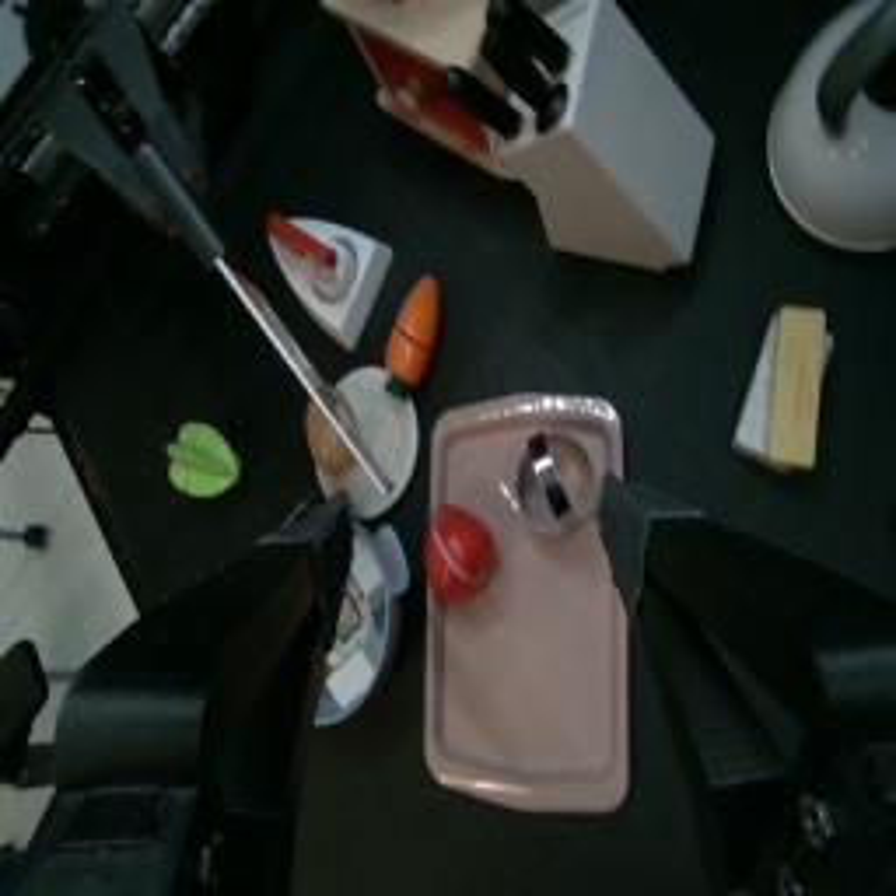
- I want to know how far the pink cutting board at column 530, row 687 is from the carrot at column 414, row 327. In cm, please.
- Roughly 22.8 cm
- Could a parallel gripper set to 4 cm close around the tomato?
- No
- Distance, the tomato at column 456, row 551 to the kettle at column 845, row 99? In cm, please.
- Roughly 31.1 cm
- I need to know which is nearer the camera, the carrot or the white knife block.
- The white knife block
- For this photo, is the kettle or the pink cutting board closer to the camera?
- The kettle
